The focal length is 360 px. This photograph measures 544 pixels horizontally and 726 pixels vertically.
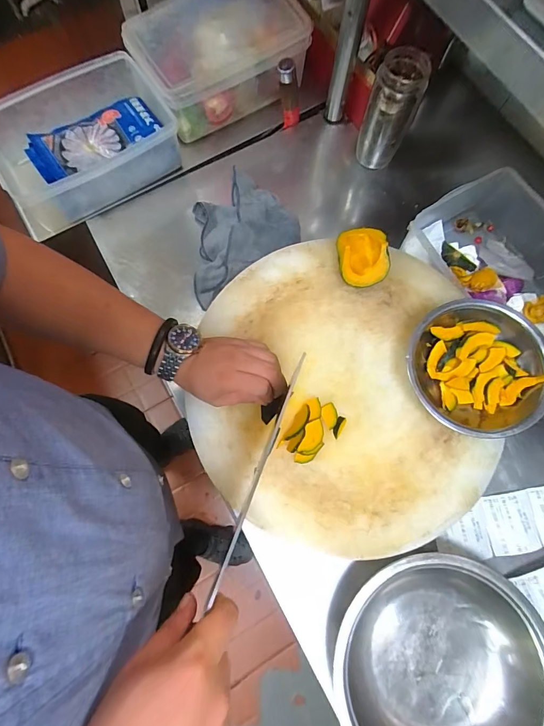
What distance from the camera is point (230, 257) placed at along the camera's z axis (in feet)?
1.840

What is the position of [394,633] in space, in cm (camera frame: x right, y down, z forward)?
(16.2, 36.0, 48.4)

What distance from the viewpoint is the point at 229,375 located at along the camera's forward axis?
1.304 feet

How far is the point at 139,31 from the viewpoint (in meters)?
0.535

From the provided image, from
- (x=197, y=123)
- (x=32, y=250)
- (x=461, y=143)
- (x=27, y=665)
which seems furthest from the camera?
(x=461, y=143)

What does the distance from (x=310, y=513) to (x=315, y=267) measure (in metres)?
0.318

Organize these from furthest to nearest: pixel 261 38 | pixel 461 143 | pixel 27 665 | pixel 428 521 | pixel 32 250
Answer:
pixel 461 143 > pixel 261 38 > pixel 428 521 > pixel 32 250 > pixel 27 665

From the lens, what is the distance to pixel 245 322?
19.08 inches

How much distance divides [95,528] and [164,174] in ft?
1.903

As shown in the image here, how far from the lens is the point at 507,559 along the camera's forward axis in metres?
0.500

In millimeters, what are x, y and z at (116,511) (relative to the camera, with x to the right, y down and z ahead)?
(-120, 114, 274)

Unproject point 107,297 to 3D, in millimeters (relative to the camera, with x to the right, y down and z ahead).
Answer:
(-173, -69, 368)

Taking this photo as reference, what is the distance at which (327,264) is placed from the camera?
1.607 ft

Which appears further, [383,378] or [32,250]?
[383,378]

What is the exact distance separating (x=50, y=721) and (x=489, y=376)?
500 mm

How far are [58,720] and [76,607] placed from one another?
2.00 inches

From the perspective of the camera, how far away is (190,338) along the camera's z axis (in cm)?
41.6

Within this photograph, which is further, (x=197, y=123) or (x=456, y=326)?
(x=197, y=123)

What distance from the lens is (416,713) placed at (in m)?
0.460

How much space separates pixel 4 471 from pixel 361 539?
369 mm

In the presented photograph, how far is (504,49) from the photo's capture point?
1.901 feet

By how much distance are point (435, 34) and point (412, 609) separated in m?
0.867

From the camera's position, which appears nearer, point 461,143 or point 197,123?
point 197,123
